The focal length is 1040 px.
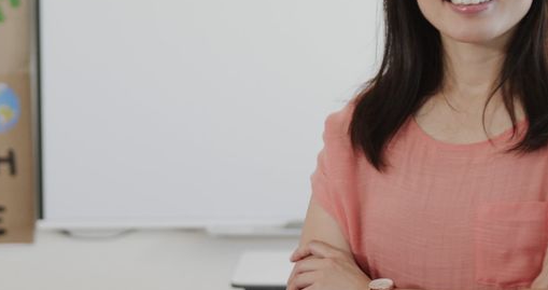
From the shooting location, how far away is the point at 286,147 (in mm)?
3545

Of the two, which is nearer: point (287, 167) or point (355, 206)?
point (355, 206)

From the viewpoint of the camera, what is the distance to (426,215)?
1.15 meters

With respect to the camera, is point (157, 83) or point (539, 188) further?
point (157, 83)

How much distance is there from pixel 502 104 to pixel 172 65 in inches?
96.3

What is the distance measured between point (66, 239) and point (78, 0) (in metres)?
0.83

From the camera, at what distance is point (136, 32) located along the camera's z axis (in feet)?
11.6

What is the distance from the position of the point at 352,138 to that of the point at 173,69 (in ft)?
7.75

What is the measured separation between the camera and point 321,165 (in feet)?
4.18

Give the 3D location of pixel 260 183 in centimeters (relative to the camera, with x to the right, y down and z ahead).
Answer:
(-5, 13, 355)

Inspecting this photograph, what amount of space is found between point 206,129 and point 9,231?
2.55 feet

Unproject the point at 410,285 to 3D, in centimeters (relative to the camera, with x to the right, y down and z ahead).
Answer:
(15, 16, 118)

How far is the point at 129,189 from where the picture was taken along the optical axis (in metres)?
3.56

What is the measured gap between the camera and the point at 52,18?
352 centimetres

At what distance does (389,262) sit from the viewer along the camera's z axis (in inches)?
46.8

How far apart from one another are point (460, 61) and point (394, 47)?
0.29 feet

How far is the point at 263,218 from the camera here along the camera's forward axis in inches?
140

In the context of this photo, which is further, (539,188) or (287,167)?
(287,167)

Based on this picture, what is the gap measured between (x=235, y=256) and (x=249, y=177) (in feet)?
0.94

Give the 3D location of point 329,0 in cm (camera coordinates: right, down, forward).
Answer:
(19, -49, 354)

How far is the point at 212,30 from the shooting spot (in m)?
3.54
